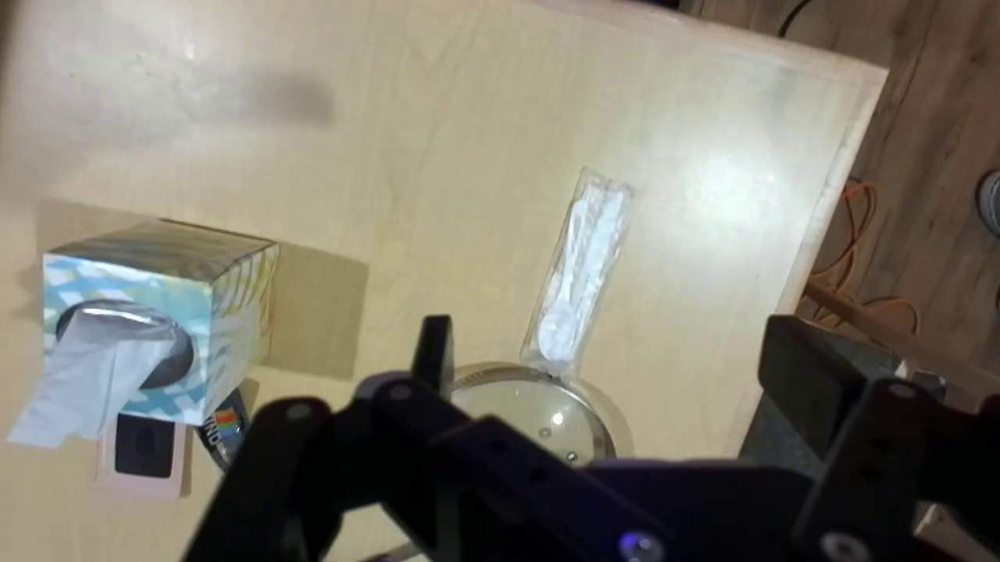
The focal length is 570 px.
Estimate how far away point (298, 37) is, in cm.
46.7
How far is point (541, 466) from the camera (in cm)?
8.7
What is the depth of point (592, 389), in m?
0.562
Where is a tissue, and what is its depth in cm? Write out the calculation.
Pixel: (116, 342)
Endpoints: (48, 355), (125, 402)
Size in pixels = √((125 − 48)² + (402 − 355)²) = 90 px
Physical size ≈ 5.4 cm
Distance = focal length × physical size / size in pixels = 570 × 5.4 / 90 = 34.2 cm
